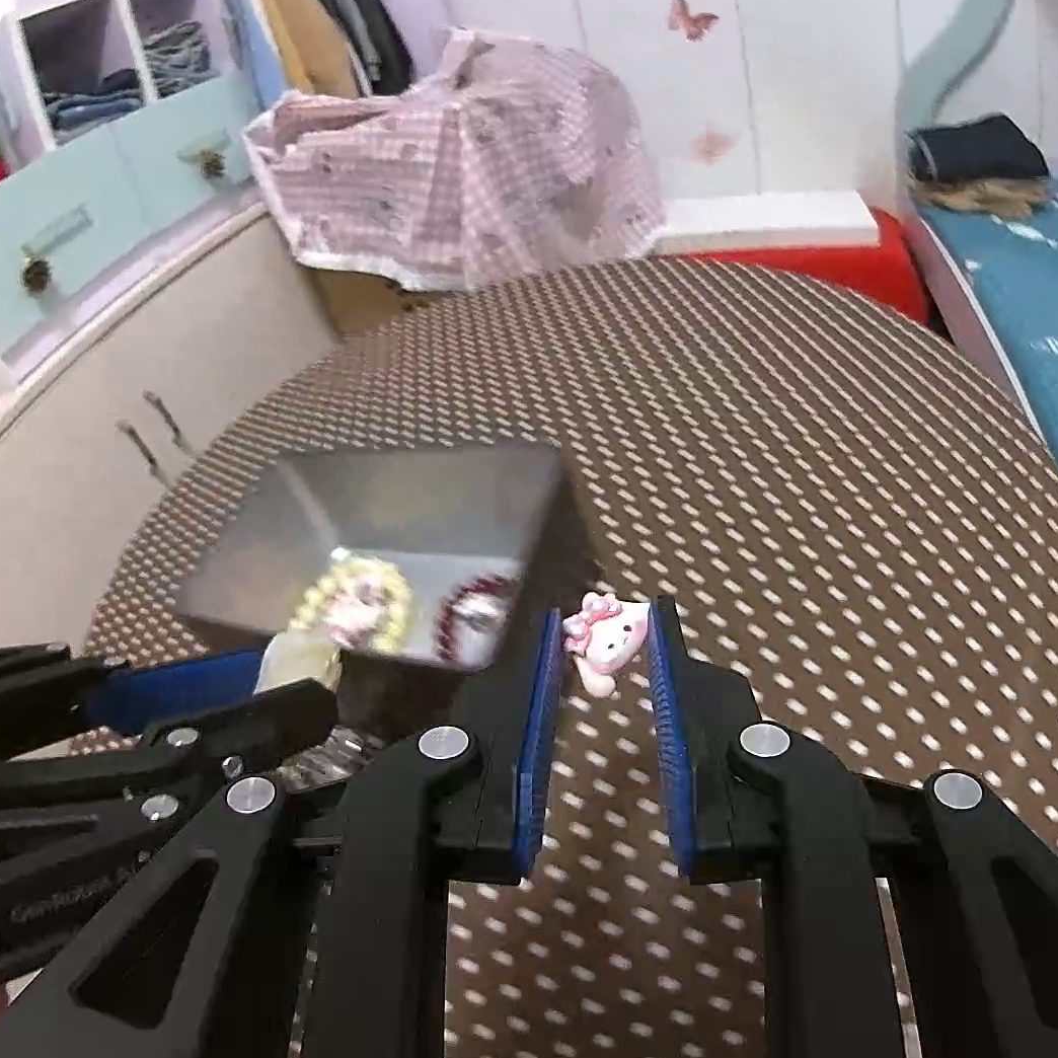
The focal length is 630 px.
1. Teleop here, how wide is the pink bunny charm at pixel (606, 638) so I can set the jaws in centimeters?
roughly 1.6 cm
